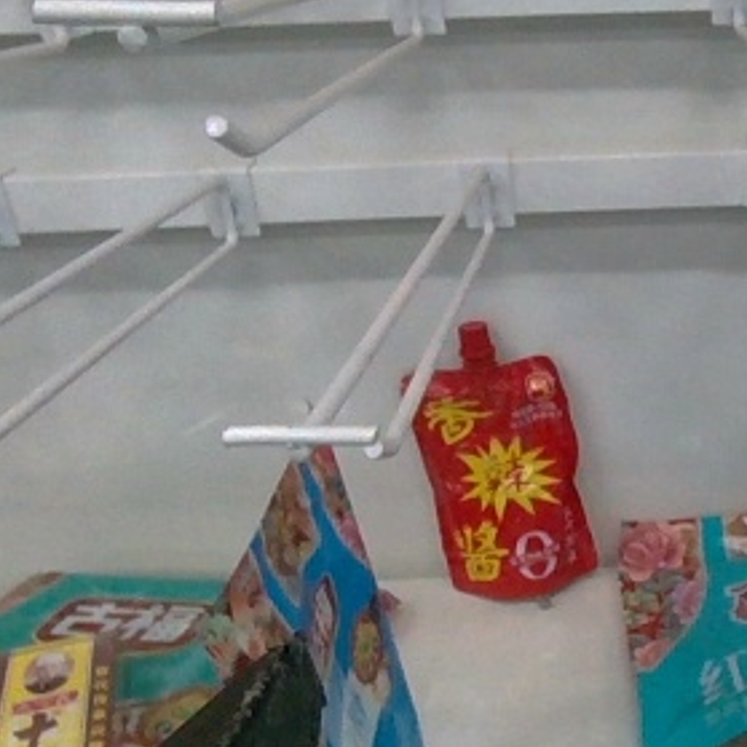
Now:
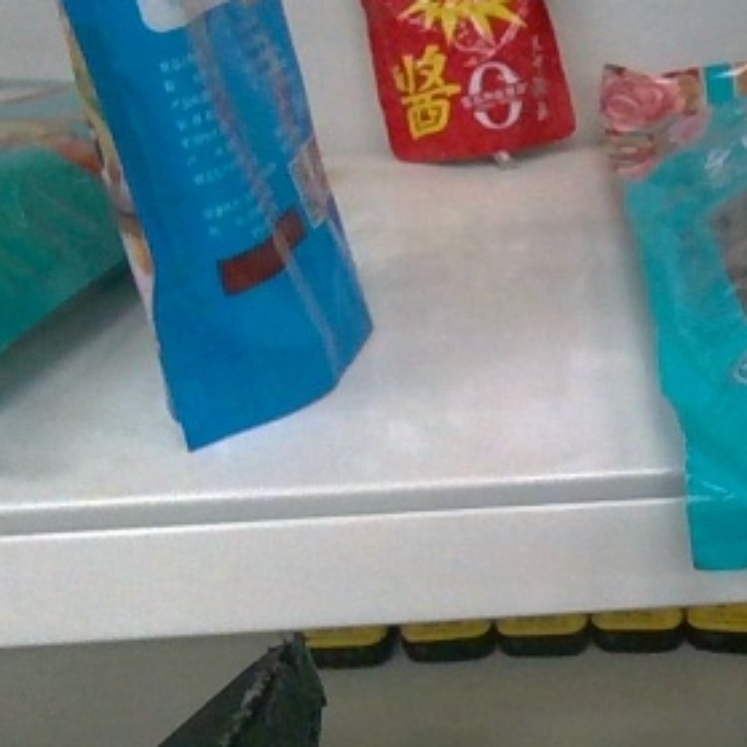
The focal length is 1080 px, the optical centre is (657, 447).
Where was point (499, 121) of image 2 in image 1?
[539, 573]
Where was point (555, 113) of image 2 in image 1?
[582, 557]
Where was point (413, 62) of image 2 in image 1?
[471, 532]
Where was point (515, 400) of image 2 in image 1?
out of view
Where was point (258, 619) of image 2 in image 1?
out of view
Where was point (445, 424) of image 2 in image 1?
out of view
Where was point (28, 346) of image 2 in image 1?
out of view
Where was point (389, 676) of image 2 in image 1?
out of view
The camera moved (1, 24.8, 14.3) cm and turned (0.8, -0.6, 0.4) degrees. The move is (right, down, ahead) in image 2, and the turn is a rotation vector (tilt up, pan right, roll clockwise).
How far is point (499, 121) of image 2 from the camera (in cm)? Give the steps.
Match in image 1: (539, 573)
Lens distortion: small
Corrected for the turn = (539, 573) rotated by (-0.8, 0.6, -0.4) degrees = (551, 589)
Shift in y = 589 - 121 = 468 px
Pixels from centre = 589 - 447 = 142 px
Depth = (focal length * move down - pixels from centre * move ahead) / shift = (1080 * 24.8 - 142 * 14.3) / 468 = (26784 - 2030.6) / 468 = 24753.4 / 468 = 52.9 cm
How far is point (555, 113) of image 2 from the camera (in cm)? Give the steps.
Match in image 1: (582, 557)
Lens distortion: small
Corrected for the turn = (582, 557) rotated by (-0.8, 0.6, -0.4) degrees = (594, 573)
Shift in y = 573 - 113 = 460 px
Pixels from centre = 573 - 447 = 126 px
Depth = (focal length * move down - pixels from centre * move ahead) / shift = (1080 * 24.8 - 126 * 14.3) / 460 = (26784 - 1801.8) / 460 = 24982.2 / 460 = 54.3 cm
